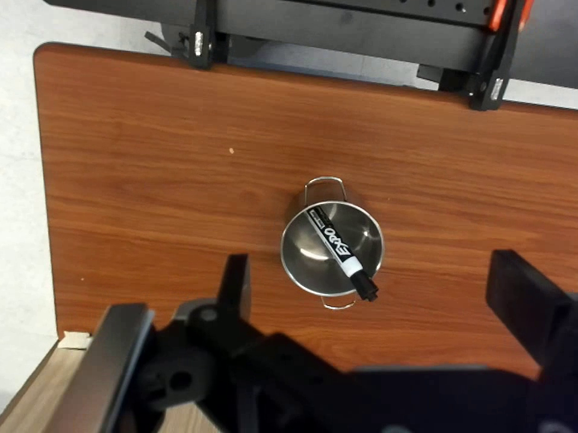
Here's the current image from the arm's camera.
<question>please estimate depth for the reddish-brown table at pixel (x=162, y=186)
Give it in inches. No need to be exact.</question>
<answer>18</answer>
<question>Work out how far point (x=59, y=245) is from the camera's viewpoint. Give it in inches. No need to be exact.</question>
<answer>20</answer>
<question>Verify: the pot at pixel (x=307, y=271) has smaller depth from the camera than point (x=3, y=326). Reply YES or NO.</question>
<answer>YES</answer>
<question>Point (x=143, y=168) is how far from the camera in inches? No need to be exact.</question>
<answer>18</answer>
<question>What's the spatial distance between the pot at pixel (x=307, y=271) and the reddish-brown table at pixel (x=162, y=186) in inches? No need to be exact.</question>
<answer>7</answer>
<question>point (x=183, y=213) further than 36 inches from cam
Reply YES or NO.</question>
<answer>NO</answer>
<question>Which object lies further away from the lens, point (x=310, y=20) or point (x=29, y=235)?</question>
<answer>point (x=29, y=235)</answer>
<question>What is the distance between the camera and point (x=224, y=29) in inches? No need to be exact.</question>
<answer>16</answer>
